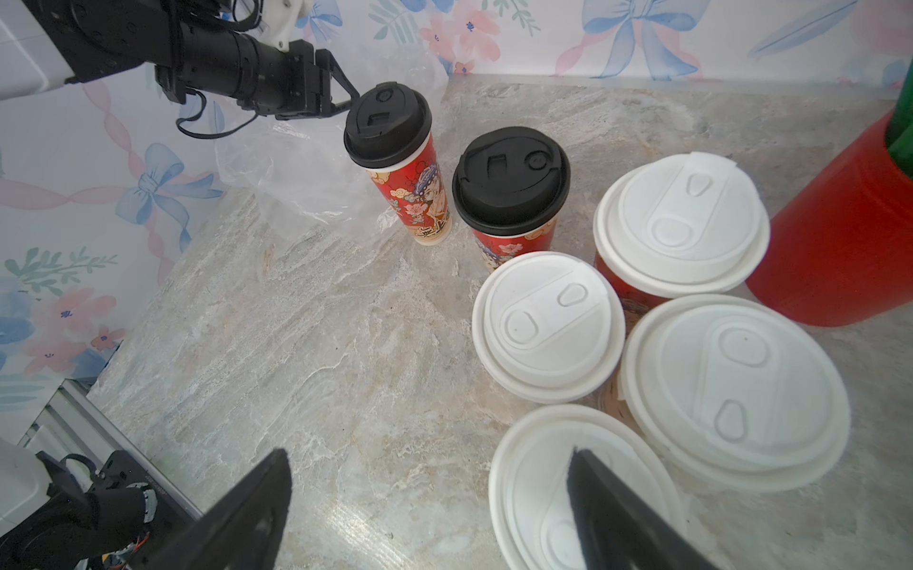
If a detector's box for the white-lidded cup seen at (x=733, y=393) landed squarely on the white lid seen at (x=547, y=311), is the box displaced to the left or right of where it belongs?
Answer: left
In image pixel coordinates, with x growing rightward, does the white lid have a smaller x value than the white-lidded cup?
Answer: yes
